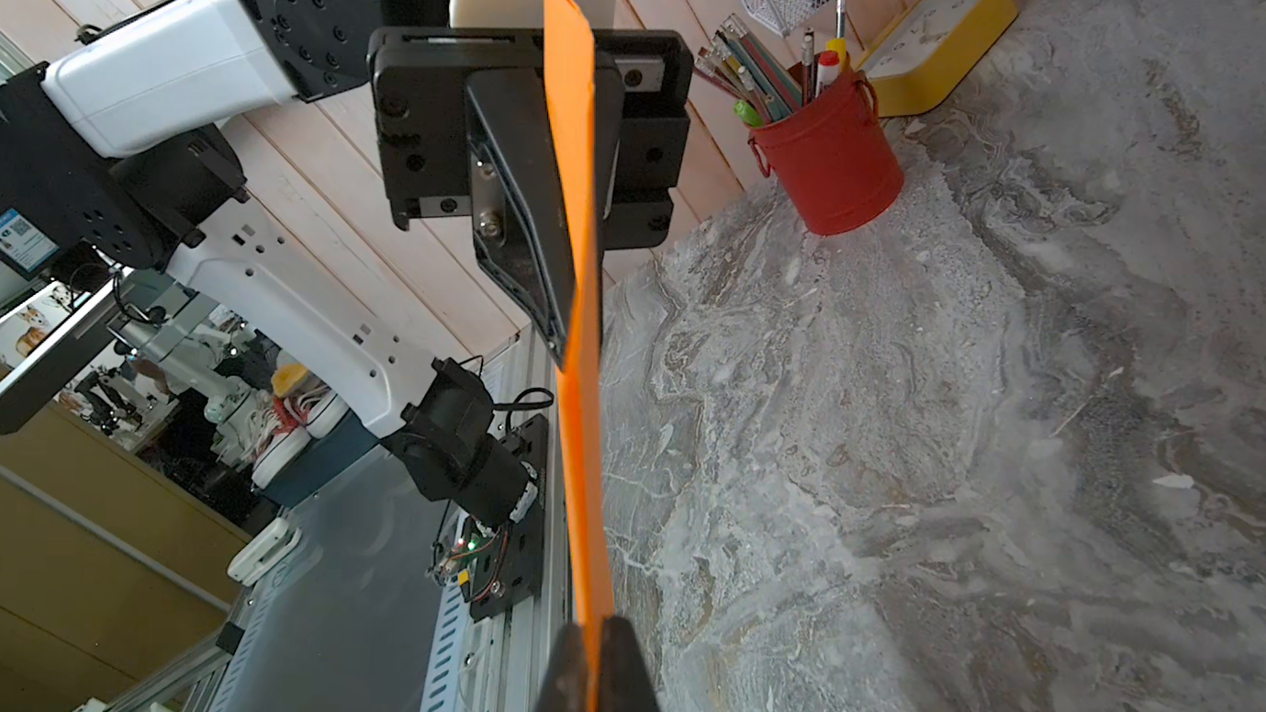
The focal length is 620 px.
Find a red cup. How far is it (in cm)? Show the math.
Position in the image: (827, 154)
Endpoints: (803, 108), (871, 218)
Span in pixels = sqrt((871 - 803)^2 + (218 - 108)^2) = 129 px
Real span ≈ 11.1 cm
Distance from the camera = focal length * real span / span in pixels = 620 * 11.1 / 129 = 53.3 cm
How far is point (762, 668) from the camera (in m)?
0.335
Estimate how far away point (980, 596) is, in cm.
29.1
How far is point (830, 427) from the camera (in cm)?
41.4
